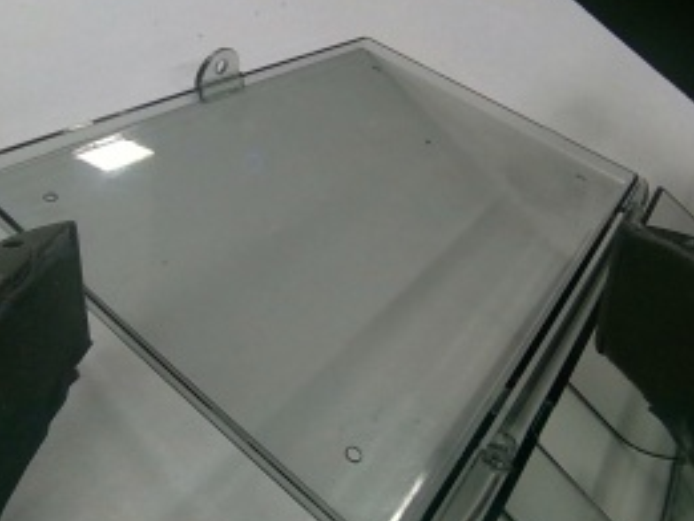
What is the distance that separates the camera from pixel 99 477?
11.1cm

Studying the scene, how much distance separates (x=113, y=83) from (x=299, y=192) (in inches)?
2.65

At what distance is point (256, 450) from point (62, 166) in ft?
0.29

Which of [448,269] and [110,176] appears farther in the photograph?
[448,269]

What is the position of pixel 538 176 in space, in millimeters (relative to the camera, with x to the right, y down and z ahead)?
(86, -38, 273)

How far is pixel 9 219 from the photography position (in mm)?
127

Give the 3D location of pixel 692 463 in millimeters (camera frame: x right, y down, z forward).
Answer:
(115, 68, 210)

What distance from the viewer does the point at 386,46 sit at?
0.886ft

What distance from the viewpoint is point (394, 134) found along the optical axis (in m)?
0.23

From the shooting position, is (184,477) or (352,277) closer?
(184,477)

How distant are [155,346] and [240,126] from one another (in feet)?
0.28

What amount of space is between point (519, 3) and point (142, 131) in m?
0.33

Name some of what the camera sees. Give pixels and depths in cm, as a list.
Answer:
- lid (317,267): 17.1 cm

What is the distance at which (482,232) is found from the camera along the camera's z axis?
0.735ft

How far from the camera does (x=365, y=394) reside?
0.15 metres

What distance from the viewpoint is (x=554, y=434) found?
0.18 meters

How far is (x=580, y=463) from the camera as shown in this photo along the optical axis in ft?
0.60

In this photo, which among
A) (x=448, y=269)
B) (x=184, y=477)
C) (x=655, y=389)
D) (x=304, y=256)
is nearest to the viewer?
(x=655, y=389)
